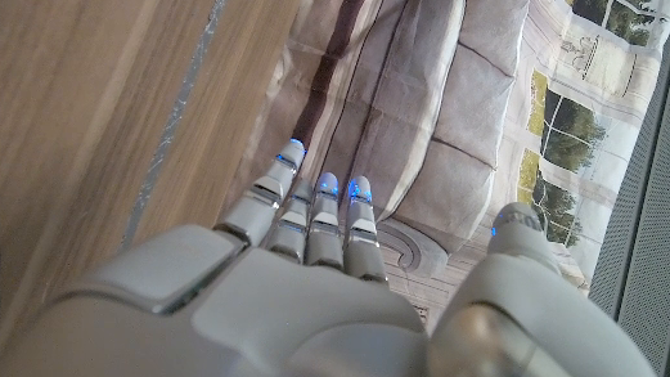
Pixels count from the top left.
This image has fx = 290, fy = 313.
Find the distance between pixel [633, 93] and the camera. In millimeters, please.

It's roughly 637 millimeters from the lens.

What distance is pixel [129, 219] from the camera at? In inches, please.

I'd say 10.1 inches.

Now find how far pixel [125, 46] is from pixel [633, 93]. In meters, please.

That's roughly 0.955 meters.

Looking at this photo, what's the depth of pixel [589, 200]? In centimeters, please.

About 62.3 centimeters.

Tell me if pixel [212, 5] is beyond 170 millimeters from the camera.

Yes

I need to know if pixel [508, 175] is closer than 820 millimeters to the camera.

Yes

